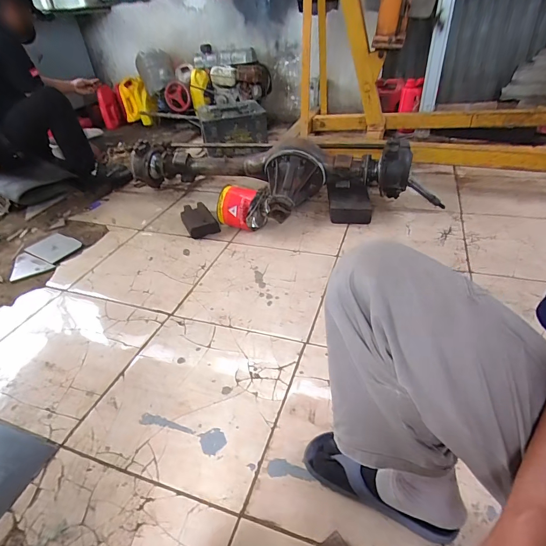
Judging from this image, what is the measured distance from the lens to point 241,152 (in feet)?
6.702

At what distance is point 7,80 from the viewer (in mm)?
1361

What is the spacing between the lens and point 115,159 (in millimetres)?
1916

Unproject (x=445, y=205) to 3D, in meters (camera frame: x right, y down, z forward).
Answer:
(0.685, -0.270, 1.399)

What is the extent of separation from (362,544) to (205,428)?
0.350 meters

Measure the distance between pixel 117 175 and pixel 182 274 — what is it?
878mm

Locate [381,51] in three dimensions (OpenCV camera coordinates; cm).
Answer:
(47.7, -97.7, 155.4)

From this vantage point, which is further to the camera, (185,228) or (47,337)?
(185,228)

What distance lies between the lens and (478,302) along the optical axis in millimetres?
364

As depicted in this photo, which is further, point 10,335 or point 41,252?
point 41,252

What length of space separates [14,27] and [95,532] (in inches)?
67.66

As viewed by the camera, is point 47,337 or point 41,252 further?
point 41,252

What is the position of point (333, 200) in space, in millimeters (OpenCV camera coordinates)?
(244, -291, 1411)

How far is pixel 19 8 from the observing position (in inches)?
51.51

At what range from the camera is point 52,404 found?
80.2cm

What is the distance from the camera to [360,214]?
4.486ft

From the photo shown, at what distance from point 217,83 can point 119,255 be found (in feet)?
4.897

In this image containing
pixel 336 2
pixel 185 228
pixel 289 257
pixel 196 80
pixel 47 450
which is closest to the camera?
pixel 47 450

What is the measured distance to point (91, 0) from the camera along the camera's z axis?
6.508 feet

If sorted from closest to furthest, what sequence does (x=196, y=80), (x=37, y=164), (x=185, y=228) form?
(x=185, y=228) < (x=37, y=164) < (x=196, y=80)

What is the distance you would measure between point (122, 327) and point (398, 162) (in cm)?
113.4

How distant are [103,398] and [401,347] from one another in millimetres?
723

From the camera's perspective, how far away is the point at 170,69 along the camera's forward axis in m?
2.284
